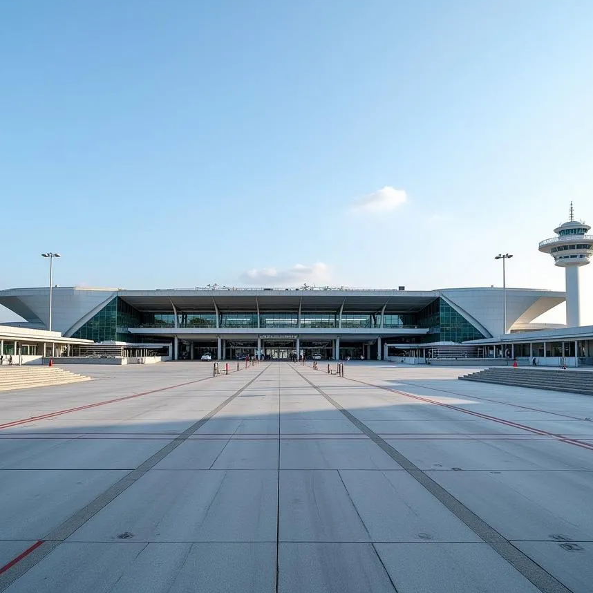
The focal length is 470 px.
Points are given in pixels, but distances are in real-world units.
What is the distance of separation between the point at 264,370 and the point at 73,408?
36638 mm

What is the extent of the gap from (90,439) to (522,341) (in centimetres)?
7119

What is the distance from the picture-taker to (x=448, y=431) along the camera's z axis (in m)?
12.4

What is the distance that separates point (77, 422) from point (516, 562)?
12.1 meters

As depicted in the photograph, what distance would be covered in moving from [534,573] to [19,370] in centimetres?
3357

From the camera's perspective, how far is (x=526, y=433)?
12.2m

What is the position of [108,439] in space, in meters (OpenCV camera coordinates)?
(-4.41, 3.36, 10.65)

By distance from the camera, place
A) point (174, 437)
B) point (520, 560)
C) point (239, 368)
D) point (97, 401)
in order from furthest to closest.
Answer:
point (239, 368) > point (97, 401) > point (174, 437) > point (520, 560)

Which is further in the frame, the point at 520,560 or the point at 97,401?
the point at 97,401

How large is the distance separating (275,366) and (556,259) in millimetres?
50369

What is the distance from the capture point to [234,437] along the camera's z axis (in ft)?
36.5

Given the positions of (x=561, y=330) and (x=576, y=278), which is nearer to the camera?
(x=561, y=330)

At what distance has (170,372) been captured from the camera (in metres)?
46.2

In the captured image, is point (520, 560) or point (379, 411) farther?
point (379, 411)

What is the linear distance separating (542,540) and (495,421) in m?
9.61

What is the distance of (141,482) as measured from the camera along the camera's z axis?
720cm

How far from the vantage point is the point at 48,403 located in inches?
725

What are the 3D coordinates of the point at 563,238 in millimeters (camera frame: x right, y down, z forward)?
(42459, -9037, 77242)

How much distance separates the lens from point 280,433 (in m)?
11.6

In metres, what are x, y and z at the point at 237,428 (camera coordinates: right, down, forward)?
(-1.61, 3.57, 12.47)

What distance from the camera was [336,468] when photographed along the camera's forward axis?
822cm

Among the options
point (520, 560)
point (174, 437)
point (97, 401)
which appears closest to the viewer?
point (520, 560)

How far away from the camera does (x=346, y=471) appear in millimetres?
8032
